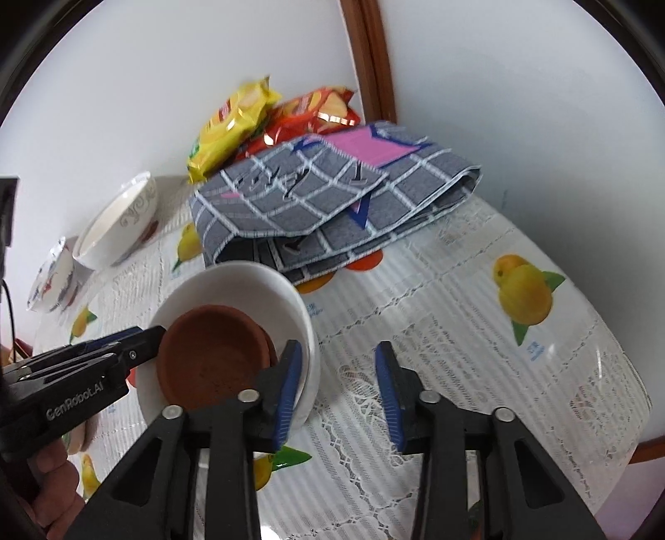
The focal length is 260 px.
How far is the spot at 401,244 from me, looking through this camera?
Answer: 0.211m
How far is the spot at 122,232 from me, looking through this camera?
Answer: 0.254m
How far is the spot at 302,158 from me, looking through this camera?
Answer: 0.250m
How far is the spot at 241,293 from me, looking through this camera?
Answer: 0.157m
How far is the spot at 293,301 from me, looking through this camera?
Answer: 0.131m
